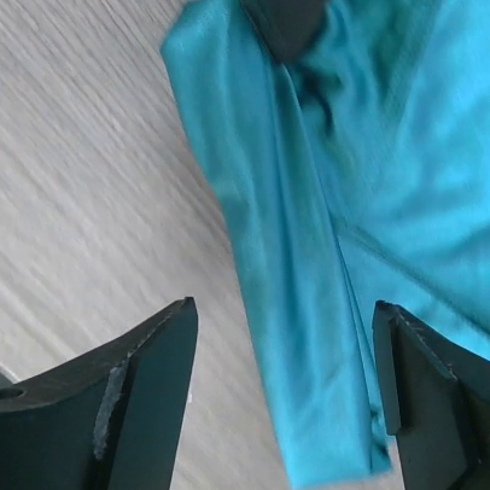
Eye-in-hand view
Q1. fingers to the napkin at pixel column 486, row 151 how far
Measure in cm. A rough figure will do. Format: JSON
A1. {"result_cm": 13}

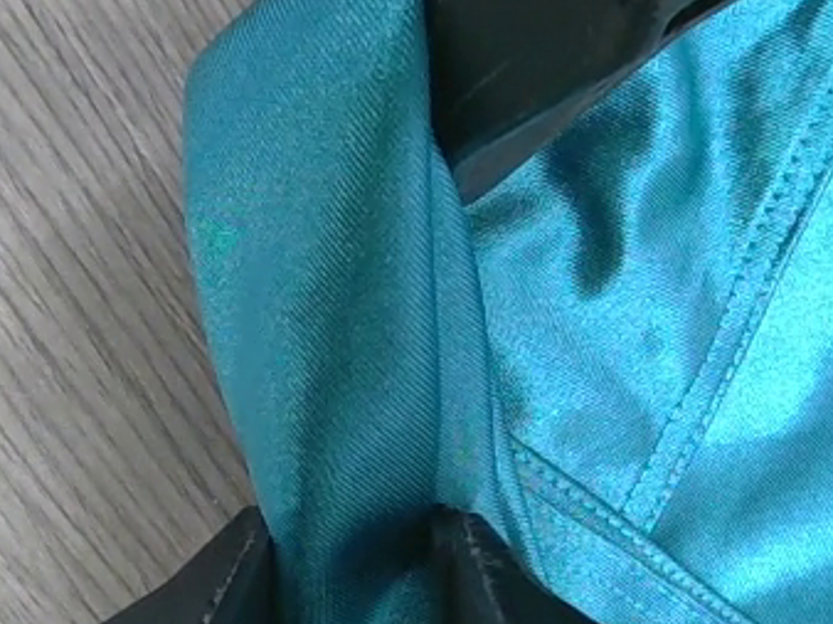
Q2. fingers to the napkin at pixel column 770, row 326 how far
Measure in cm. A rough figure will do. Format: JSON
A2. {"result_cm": 8}

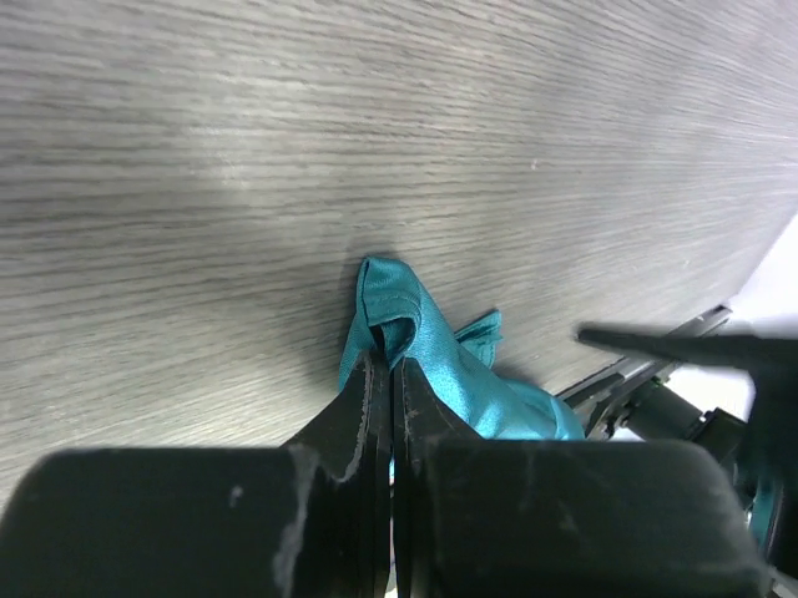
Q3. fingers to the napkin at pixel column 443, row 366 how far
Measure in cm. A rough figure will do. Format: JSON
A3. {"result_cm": 3}

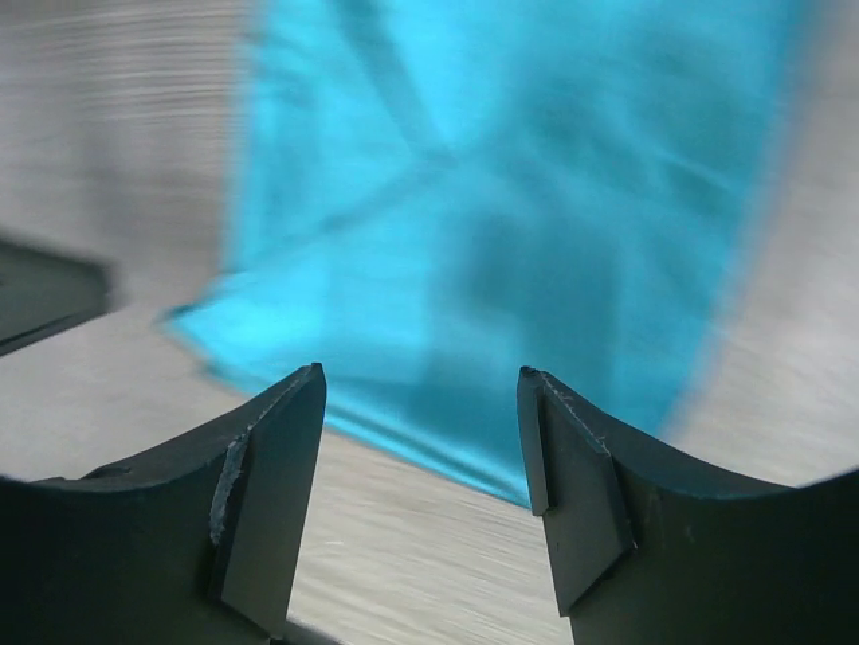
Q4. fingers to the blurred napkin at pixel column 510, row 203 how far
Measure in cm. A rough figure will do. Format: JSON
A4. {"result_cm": 9}

